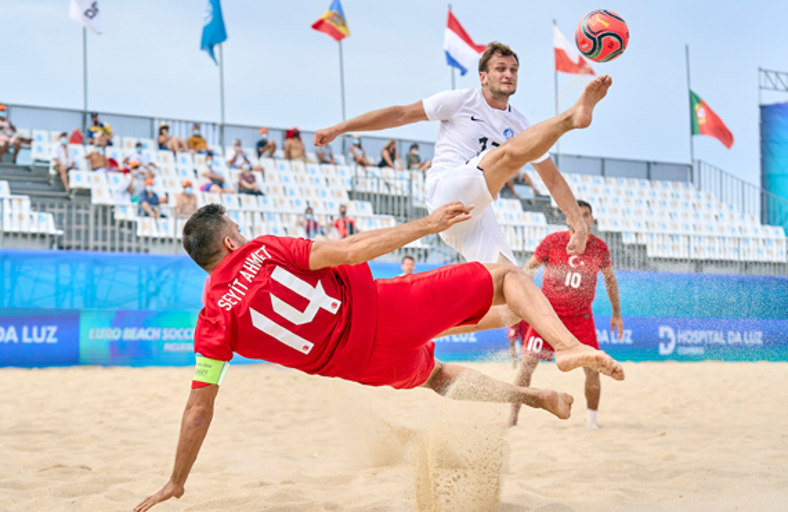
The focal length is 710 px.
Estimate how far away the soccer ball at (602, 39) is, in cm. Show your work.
Edge pixels: (574, 35), (629, 35)
Physical span ≈ 29.2 cm
Span in the image = 629 - 574 = 55 px
Distance from the camera = focal length × physical span / span in the image = 710 × 29.2 / 55 = 376.9 cm
